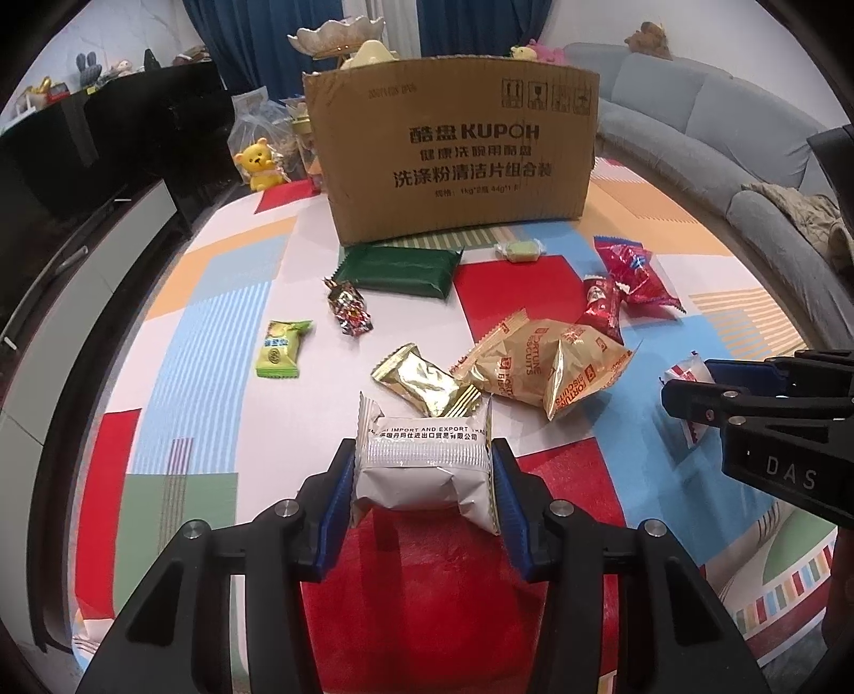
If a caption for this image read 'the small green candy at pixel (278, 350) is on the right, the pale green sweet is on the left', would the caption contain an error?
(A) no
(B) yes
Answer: B
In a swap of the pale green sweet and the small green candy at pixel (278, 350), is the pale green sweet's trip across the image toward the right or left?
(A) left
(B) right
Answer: A
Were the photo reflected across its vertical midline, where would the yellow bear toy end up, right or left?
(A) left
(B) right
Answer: B
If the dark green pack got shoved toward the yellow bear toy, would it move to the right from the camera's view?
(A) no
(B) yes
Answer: A
